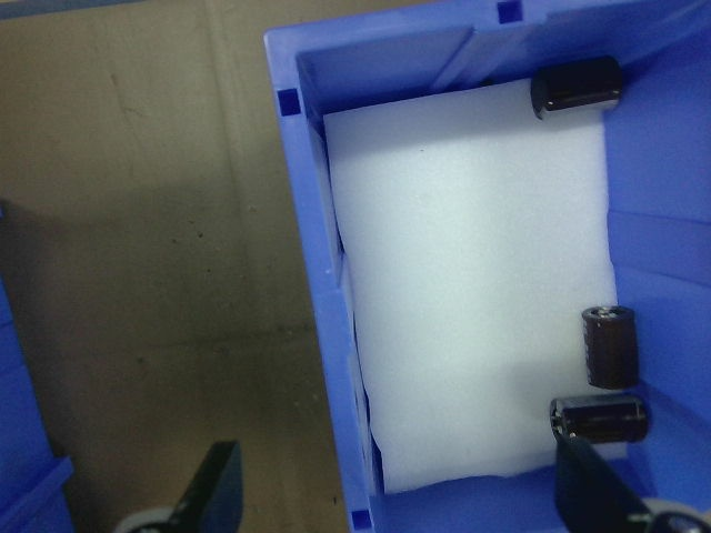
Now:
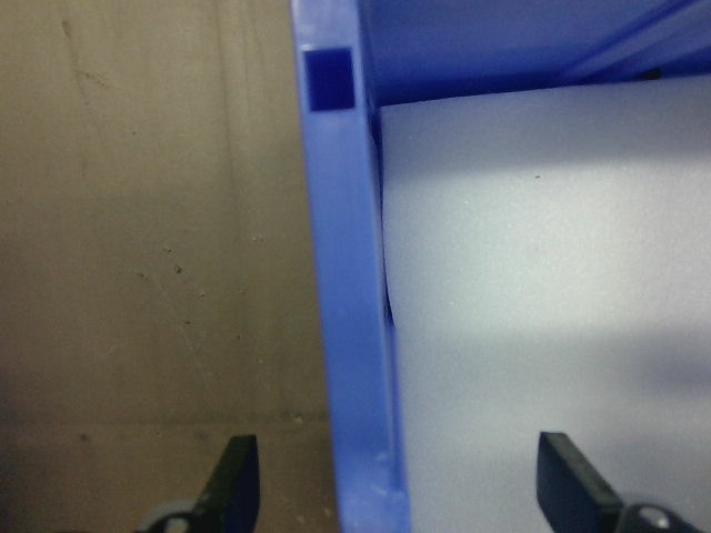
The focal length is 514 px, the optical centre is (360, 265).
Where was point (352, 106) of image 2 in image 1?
[300, 114]
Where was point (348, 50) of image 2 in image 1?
[298, 89]
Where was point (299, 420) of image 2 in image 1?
[289, 330]
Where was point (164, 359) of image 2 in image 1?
[194, 297]
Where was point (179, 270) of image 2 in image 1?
[200, 234]
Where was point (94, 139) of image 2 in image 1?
[137, 152]
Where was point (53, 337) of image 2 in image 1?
[115, 289]
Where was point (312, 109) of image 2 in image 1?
[285, 114]
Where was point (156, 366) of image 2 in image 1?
[188, 303]
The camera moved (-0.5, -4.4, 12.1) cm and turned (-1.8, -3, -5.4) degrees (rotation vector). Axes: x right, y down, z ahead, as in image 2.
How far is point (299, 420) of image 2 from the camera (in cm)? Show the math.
In image 1: (289, 330)
Lens distortion: small
Corrected for the turn = (289, 330) rotated by (1.8, 3, 5.4) degrees = (311, 308)
Parallax in y = 308 − 420 = -112 px
Pixels from centre = 308 − 265 = 43 px
Depth = (focal length × move down − pixels from centre × move ahead) ÷ parallax = (514 × (-4.4) − 43 × 12.1) ÷ (-112) = (-2261.6 − 520.3) ÷ (-112) = -2781.9 ÷ (-112) = 24.8 cm
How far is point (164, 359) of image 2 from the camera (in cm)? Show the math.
In image 1: (194, 297)
Lens distortion: small
Corrected for the turn = (194, 297) rotated by (1.8, 3, 5.4) degrees = (222, 266)
Parallax in y = 266 − 359 = -93 px
Pixels from centre = 266 − 265 = 1 px
Depth = (focal length × move down − pixels from centre × move ahead) ÷ parallax = (514 × (-4.4) − 1 × 12.1) ÷ (-93) = (-2261.6 − 12.1) ÷ (-93) = -2273.7 ÷ (-93) = 24.4 cm
